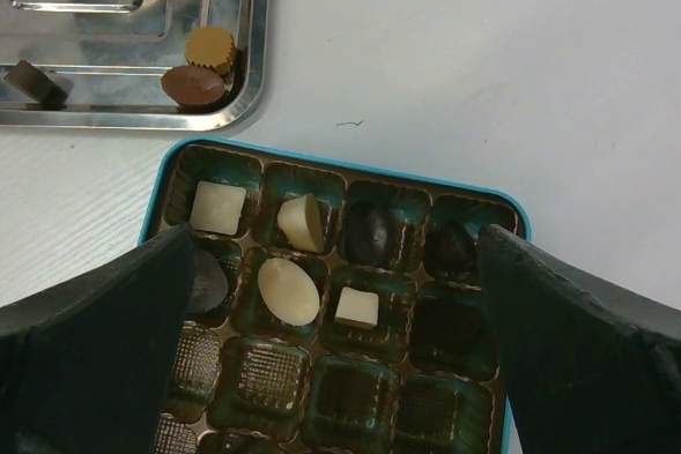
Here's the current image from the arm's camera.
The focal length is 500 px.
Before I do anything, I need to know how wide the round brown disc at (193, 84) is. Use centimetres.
2.4cm.

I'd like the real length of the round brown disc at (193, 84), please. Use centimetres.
3.6cm.

